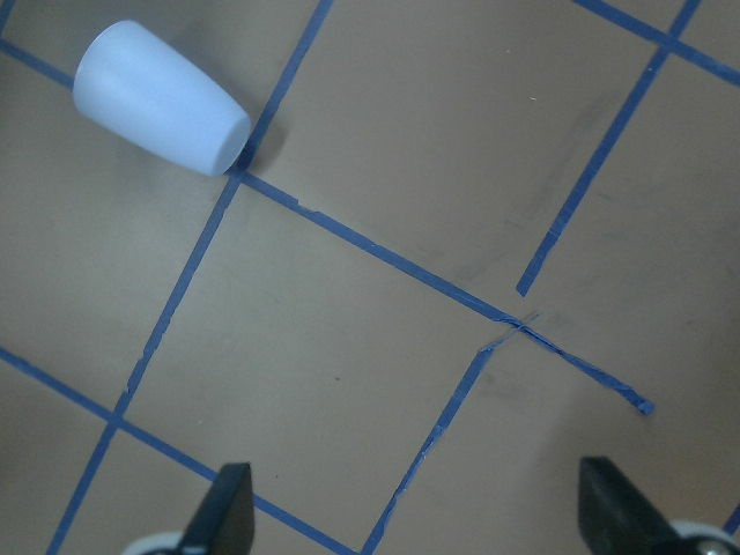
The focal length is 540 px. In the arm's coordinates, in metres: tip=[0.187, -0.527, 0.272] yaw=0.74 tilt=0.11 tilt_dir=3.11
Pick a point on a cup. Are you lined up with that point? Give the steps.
Cup: at (137, 87)
Where the gripper would land: (417, 341)
Gap right in the picture ≈ -0.185 m
Gap up in the picture ≈ 0.186 m
Picture right, in the arm's axes = (cos(yaw), sin(yaw)) = (cos(0.74), sin(0.74)) = (0.738, 0.674)
Picture up, in the arm's axes = (-sin(yaw), cos(yaw)) = (-0.674, 0.738)
Move = gap right × picture right + gap up × picture up = -0.185 × (0.738, 0.674) + 0.186 × (-0.674, 0.738) = (-0.262, 0.013) m
Goal = tip + move = (0.187, -0.527) + (-0.262, 0.013) = (-0.075, -0.514) m
Distance to move = √((-0.262)² + 0.013²) = 0.262 m
Lined up (within 0.02 m)? 0.262 ≥ 0.02, so no
